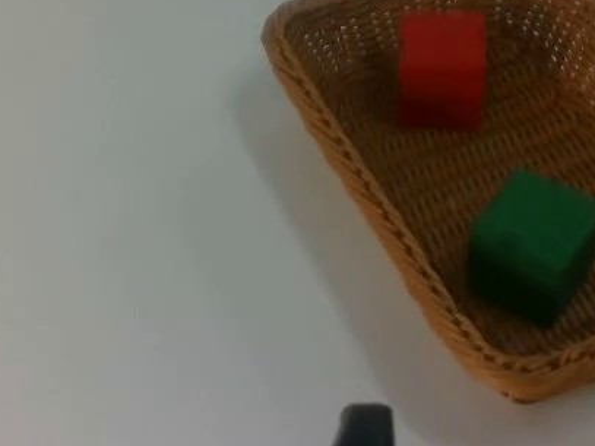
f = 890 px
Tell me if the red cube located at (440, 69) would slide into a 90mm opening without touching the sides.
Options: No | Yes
Yes

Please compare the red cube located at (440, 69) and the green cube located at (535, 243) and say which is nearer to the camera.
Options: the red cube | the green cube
the green cube

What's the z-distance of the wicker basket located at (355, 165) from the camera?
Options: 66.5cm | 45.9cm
45.9cm

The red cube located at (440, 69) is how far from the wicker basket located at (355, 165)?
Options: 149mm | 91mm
91mm

